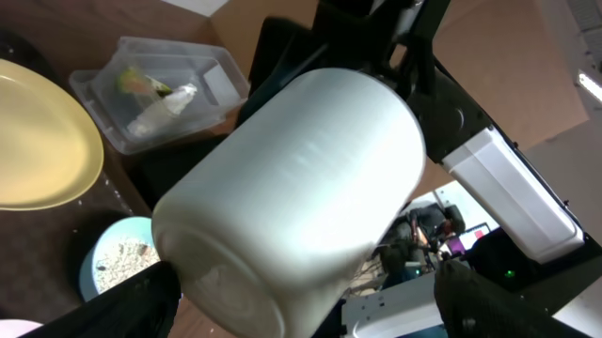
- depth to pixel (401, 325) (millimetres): 395
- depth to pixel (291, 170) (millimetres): 88
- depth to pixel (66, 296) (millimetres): 312
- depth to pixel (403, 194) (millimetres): 110
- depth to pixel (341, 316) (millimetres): 431
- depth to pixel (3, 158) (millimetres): 315
